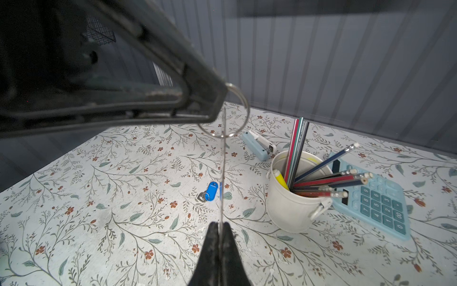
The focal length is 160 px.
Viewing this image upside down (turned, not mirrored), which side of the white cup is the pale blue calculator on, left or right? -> Left.
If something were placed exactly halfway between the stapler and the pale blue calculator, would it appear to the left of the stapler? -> No.
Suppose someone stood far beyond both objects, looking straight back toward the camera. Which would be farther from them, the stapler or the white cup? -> The white cup.
